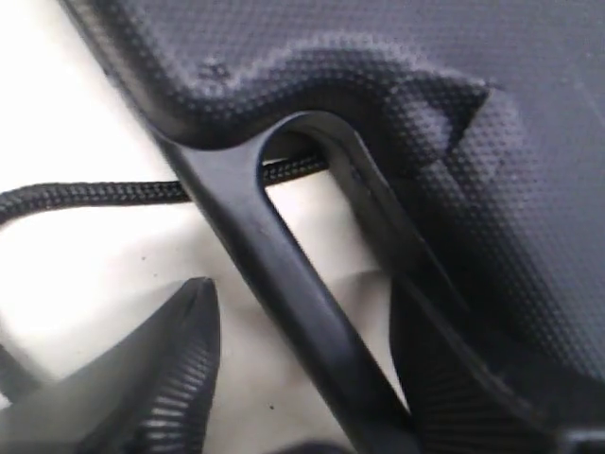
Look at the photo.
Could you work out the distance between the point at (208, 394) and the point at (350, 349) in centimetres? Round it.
4
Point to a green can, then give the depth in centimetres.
Can't see any green can.
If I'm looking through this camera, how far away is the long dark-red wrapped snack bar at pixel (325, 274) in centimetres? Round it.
Not in the image.
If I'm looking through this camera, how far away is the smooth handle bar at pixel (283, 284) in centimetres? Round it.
9
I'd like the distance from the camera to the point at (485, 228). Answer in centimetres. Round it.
9
